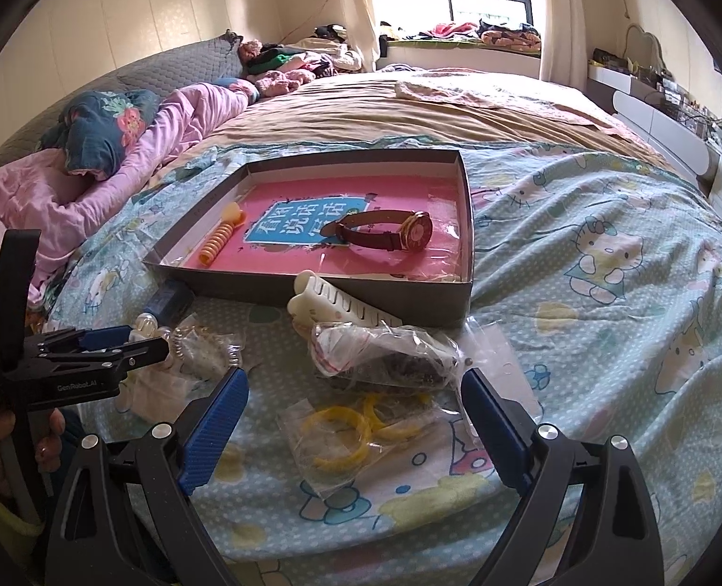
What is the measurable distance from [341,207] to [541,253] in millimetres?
202

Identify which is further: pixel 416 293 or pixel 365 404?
pixel 416 293

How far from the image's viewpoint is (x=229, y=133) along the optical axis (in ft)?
2.39

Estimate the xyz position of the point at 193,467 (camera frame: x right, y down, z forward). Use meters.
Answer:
(-0.047, 0.049, 0.060)

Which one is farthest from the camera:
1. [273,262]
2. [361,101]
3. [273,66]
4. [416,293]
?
[273,66]

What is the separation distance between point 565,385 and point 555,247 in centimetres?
12.3

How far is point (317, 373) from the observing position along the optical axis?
0.567 feet

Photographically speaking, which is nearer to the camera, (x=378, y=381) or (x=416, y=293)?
(x=378, y=381)

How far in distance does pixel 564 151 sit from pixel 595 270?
0.30m

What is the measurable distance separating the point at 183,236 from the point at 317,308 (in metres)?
0.24

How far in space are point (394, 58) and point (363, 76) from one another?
1.33 m

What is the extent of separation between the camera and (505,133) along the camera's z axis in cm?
42.2

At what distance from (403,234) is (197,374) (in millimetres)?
188

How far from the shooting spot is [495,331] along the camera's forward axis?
0.17 m

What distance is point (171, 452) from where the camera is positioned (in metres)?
0.06

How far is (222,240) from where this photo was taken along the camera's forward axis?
11.04 inches

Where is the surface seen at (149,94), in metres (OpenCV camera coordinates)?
(-0.652, -0.622, 0.549)

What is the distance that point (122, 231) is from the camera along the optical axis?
39.4cm

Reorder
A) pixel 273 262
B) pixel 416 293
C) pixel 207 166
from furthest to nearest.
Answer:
pixel 207 166
pixel 273 262
pixel 416 293

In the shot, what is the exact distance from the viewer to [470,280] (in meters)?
0.16

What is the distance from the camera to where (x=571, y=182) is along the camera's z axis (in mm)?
274

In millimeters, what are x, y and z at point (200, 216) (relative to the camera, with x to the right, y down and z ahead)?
(-198, -95, 308)

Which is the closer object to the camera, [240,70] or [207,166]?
[207,166]
